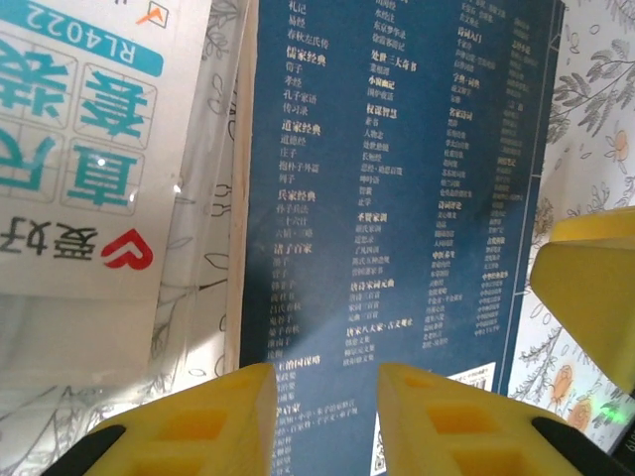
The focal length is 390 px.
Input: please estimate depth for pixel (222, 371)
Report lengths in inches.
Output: It's about 4.4 inches away.
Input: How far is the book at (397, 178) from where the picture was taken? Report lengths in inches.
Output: The book at (397, 178) sits about 4.5 inches away.
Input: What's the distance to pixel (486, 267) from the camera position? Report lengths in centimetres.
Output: Maybe 14.5 centimetres.
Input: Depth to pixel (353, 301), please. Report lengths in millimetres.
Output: About 114 millimetres from the camera.
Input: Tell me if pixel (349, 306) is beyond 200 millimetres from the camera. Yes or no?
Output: no
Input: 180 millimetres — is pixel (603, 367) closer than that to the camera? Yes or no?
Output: yes
